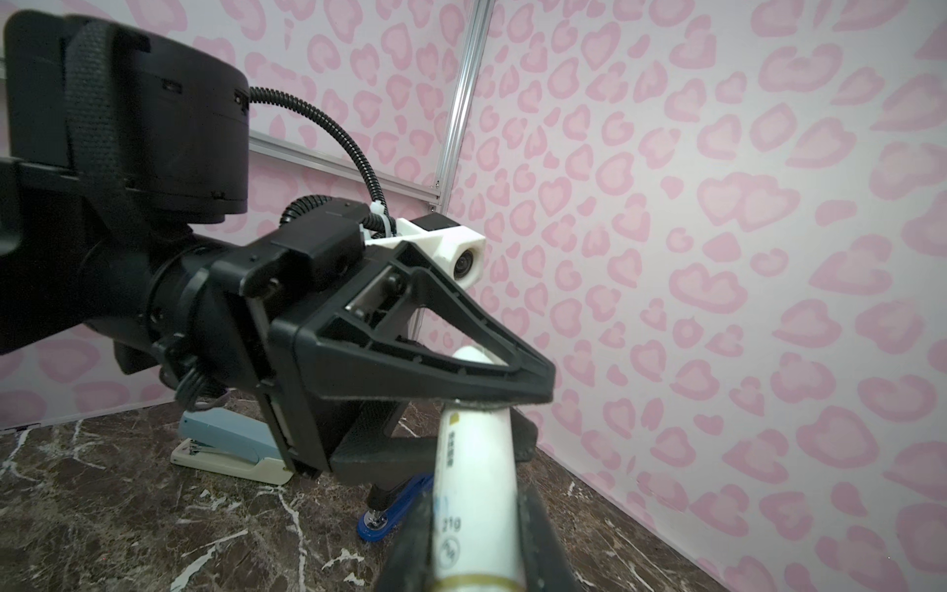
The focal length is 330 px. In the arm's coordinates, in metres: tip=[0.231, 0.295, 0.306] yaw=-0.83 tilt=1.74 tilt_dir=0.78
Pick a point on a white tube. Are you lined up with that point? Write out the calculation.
White tube: pixel (475, 541)
Where the gripper would land if it went straight down: (467, 486)
Offset right in the picture ≈ 0.000 m
Offset up in the picture ≈ -0.018 m
Picture right, in the arm's axes = (cos(yaw), sin(yaw)) = (cos(-0.83), sin(-0.83)) = (0.675, -0.738)
Picture up, in the arm's axes = (-sin(yaw), cos(yaw)) = (0.738, 0.675)
Move = offset right · picture right + offset up · picture up = 0.000 · (0.675, -0.738) + (-0.018) · (0.738, 0.675) = (-0.013, -0.012) m
Goal = tip + move = (0.231, 0.295) + (-0.013, -0.012) = (0.218, 0.283) m
Length of the move = √((-0.013)² + (-0.012)²) = 0.018 m
Lined up (within 0.02 m)? 0.018 < 0.02, so yes
